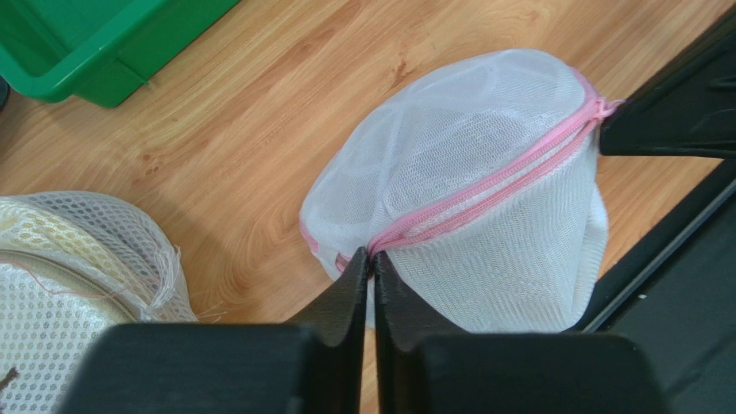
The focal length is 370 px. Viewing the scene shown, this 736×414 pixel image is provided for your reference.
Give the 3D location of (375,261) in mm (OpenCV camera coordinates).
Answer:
(1, 18, 129)

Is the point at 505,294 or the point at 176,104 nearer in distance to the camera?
the point at 505,294

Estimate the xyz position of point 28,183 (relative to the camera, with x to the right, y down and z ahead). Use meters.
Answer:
(-0.250, -0.019, 0.268)

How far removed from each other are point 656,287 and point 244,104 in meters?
0.320

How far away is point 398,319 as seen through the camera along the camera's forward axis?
80mm

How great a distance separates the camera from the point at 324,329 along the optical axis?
7.3 cm

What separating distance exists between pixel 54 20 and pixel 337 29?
8.40 inches

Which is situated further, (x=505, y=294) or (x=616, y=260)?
(x=616, y=260)

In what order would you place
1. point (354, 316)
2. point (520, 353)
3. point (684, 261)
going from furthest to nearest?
point (684, 261)
point (354, 316)
point (520, 353)

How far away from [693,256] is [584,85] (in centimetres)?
19.8

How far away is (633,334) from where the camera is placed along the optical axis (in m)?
0.253

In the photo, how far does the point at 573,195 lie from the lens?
0.141 metres

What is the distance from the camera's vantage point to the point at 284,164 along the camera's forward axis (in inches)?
10.57

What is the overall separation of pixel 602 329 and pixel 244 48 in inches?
12.87

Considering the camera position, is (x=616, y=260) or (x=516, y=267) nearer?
(x=516, y=267)

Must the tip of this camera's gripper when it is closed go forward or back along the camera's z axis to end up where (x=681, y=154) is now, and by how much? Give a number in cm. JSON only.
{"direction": "back", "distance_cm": 2.0}

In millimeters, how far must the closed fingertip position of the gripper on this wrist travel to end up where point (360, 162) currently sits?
54

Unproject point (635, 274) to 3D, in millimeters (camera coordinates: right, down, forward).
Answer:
(185, 45, 261)

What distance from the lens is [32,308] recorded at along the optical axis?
0.158 meters

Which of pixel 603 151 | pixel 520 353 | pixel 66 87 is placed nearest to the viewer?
pixel 520 353

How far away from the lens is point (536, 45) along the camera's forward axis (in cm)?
27.7

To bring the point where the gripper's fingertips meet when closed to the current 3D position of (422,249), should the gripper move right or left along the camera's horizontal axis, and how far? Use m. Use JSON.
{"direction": "right", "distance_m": 0.020}

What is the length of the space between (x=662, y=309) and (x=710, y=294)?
0.115 feet

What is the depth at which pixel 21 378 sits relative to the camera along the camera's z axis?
16.1 centimetres

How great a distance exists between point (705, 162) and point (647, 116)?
0.662 feet

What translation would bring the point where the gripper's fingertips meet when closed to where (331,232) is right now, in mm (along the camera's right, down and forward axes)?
(-18, -9, 20)

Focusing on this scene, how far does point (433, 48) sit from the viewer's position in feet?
0.909
